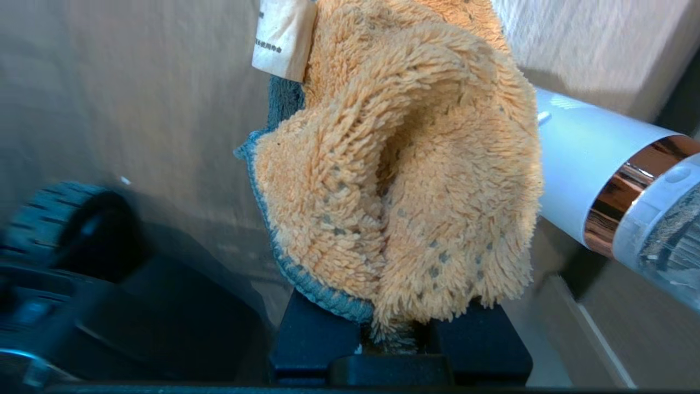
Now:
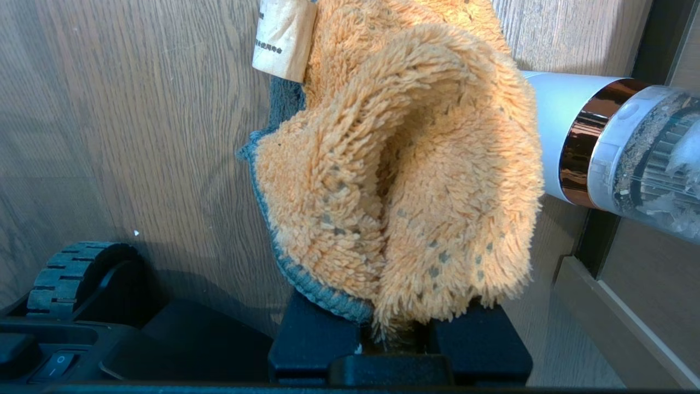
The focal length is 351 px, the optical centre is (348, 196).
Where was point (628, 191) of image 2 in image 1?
[656, 257]
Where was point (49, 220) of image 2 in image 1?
[34, 153]
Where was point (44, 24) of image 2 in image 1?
out of view
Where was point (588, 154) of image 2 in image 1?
[624, 209]
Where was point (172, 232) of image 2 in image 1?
[163, 187]
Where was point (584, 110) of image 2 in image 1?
[629, 162]
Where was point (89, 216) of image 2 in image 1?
[77, 156]
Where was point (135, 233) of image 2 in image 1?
[124, 181]
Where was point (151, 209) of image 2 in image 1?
[144, 159]
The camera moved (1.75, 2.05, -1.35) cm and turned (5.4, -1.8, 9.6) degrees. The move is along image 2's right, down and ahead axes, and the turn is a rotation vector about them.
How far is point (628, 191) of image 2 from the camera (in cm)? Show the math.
In image 1: (656, 257)
Lens distortion: too large to triangulate
Depth ≈ 16.8 cm
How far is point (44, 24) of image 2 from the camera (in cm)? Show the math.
In image 1: out of view, so can't triangulate
Depth ≈ 36.9 cm
